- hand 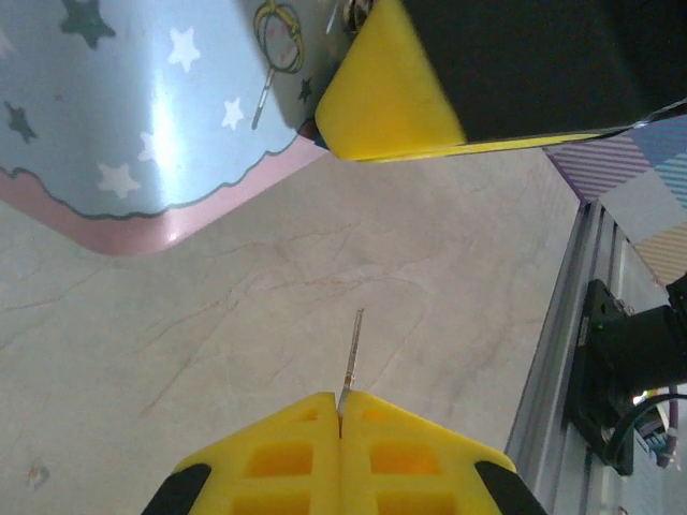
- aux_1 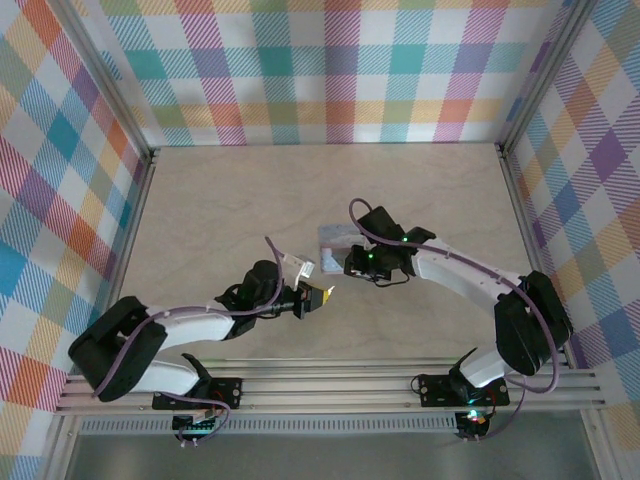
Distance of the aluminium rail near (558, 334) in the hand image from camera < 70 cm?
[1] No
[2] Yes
[2] Yes
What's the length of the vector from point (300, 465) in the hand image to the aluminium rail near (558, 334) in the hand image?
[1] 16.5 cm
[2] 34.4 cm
[2] 34.4 cm
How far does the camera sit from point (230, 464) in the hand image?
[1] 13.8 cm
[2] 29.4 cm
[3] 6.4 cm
[3] 6.4 cm
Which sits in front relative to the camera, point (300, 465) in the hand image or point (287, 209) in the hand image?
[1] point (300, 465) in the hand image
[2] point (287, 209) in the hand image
[1] point (300, 465) in the hand image
